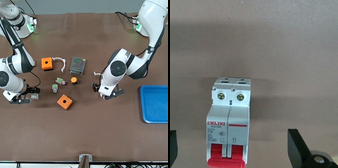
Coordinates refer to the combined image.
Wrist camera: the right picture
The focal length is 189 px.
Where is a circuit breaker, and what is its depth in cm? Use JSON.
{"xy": [229, 129], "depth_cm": 16.0}
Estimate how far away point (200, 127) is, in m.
0.23
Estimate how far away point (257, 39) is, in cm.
20.6
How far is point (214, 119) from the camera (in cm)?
16.0
